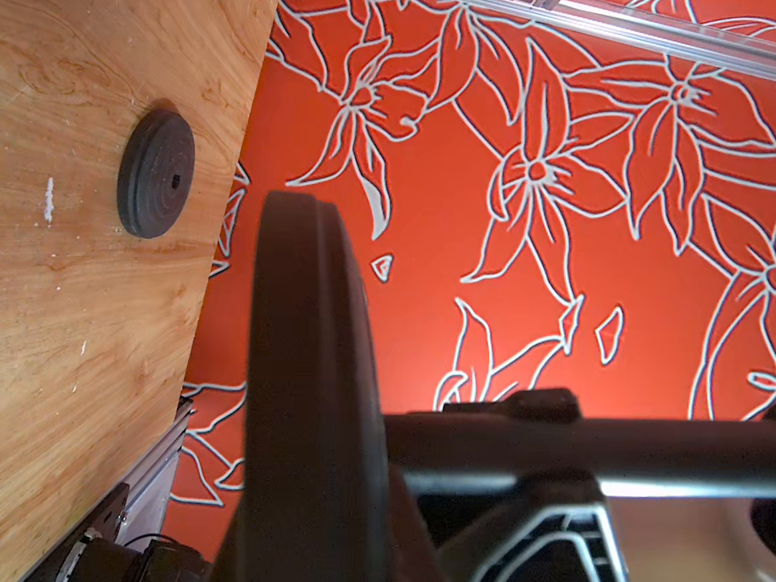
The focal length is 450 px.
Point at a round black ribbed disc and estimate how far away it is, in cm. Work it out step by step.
Location: (158, 162)
Endpoints: (140, 236), (171, 111)
Apparent size = sqrt((171 - 140)^2 + (236 - 111)^2) = 129 px
Actual size ≈ 10.6 cm
Depth = focal length * actual size / apparent size = 450 * 10.6 / 129 = 37.0 cm
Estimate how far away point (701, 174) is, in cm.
69.6
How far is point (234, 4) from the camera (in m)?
0.507
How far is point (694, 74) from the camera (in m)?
0.699
